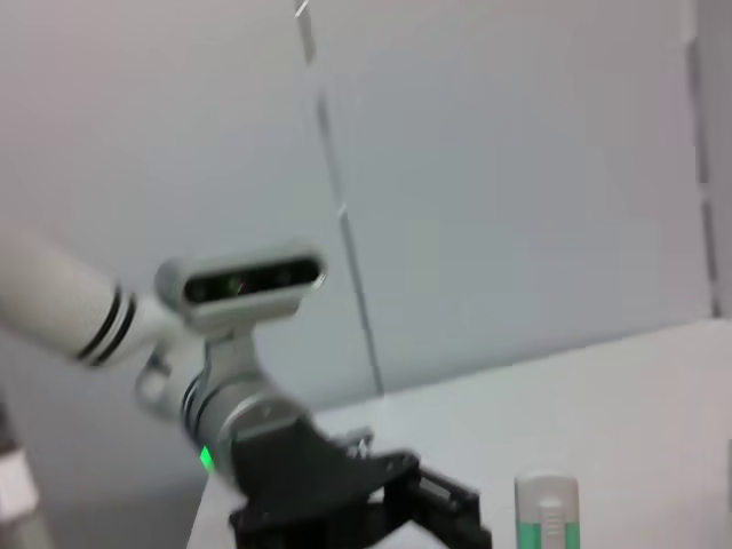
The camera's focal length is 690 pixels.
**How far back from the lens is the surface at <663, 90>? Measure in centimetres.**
76.5 centimetres

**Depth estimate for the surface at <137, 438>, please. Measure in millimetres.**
817 millimetres

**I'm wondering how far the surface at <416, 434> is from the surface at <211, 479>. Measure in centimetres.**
21.4 centimetres

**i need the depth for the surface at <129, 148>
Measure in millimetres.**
755 millimetres

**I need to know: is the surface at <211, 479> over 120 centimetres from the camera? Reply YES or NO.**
NO

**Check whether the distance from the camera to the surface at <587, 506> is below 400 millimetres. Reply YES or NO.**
NO

